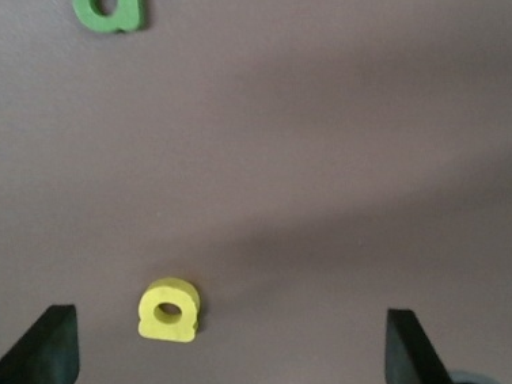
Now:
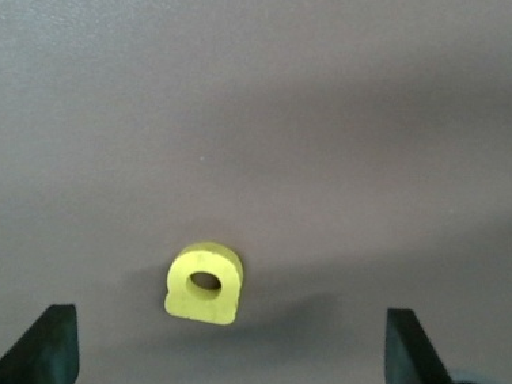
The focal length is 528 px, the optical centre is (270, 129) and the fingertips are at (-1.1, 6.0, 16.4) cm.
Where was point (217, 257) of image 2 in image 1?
[176, 290]
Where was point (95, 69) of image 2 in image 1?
[67, 149]
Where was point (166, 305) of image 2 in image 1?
[139, 330]
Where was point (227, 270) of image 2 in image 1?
[185, 300]
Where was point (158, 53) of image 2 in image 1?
[115, 133]
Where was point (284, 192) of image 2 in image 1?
[227, 236]
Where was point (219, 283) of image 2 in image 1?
[180, 310]
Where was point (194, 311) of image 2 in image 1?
[162, 333]
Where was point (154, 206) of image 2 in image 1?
[124, 253]
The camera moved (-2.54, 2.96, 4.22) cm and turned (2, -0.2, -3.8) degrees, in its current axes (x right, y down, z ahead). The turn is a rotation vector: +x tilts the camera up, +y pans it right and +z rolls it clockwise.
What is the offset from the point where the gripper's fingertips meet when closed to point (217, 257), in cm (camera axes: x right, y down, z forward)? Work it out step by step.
Match in image 1: (176, 290)
Lens distortion: small
Corrected for the turn = (176, 290) rotated by (-2, 0.2, 3.8) degrees = (166, 304)
Disparity in x = 166 - 217 = -51 px
Pixels from centre = 166 - 270 = -104 px
Depth = (focal length * move right - pixels from centre * move ahead) / disparity = (528 * (-2.54) - (-104) * 4.22) / (-51) = (-1341.12 - (-438.88)) / (-51) = -902.24 / (-51) = 17.7 cm
Right of the camera = (x - centre x) * depth / focal length = (217 - 270) * 17.7 / 528 = -1.8 cm
Down from the camera = (y - centre y) * depth / focal length = (257 - 129) * 17.7 / 528 = 4.3 cm
Offset = (right, down, depth) - fingertips = (-1.8, 4.3, 17.7) - (-1.1, 6.0, 16.4) = (-0.7, -1.7, 1.3) cm
Between the fingers? no
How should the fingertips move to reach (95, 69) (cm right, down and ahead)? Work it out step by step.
Match in image 1: (67, 149)
Lens distortion: small
Corrected for the turn = (67, 149) rotated by (-2, 0.2, 3.8) degrees = (67, 154)
Disparity in y = 154 - 69 = 85 px
Pixels from centre = 154 - 129 = 25 px
Depth = (focal length * move down - pixels from centre * move ahead) / disparity = (528 * 2.96 - 25 * 4.22) / 85 = (1562.88 - 105.5) / 85 = 1457.38 / 85 = 17.1 cm
Right of the camera = (x - centre x) * depth / focal length = (95 - 270) * 17.1 / 528 = -5.7 cm
Down from the camera = (y - centre y) * depth / focal length = (69 - 129) * 17.1 / 528 = -1.9 cm
Offset = (right, down, depth) - fingertips = (-5.7, -1.9, 17.1) - (-1.1, 6.0, 16.4) = (-4.6, -7.9, 0.7) cm
Between the fingers? no
